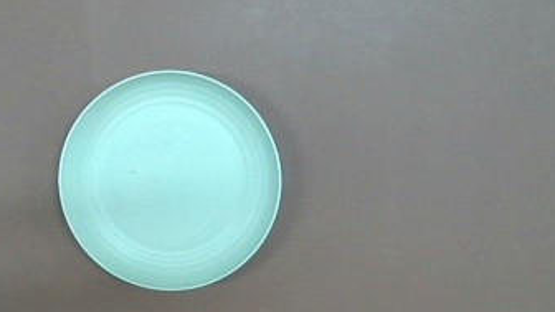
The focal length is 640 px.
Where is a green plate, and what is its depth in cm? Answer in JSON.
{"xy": [167, 159], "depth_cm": 65.3}
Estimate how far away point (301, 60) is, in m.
0.640
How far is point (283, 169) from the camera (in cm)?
65.7
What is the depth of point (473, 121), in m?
0.645
